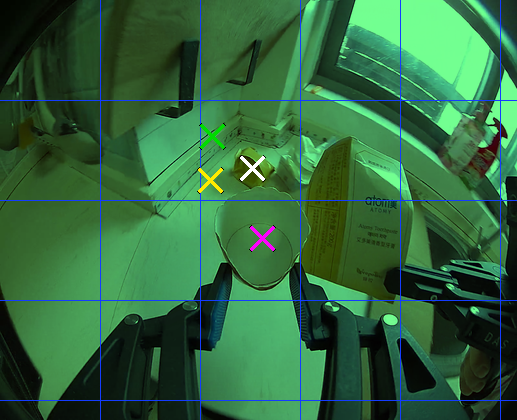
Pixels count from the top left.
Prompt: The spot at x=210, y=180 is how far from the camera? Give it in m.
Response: 0.313

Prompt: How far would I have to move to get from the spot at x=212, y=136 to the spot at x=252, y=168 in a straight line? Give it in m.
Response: 0.103

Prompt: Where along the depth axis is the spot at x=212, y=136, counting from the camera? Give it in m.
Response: 0.327

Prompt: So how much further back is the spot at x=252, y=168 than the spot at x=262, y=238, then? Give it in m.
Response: 0.182

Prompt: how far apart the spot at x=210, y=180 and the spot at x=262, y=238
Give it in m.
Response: 0.220

